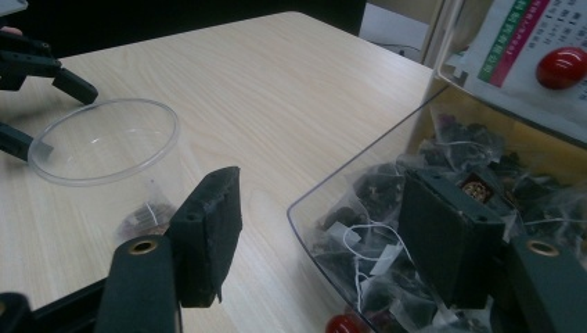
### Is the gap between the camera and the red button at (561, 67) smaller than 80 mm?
no

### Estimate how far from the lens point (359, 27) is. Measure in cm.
135 cm

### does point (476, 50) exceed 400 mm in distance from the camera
no

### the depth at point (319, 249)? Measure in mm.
171 mm

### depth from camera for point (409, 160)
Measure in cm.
21 cm

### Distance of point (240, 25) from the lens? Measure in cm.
52 cm

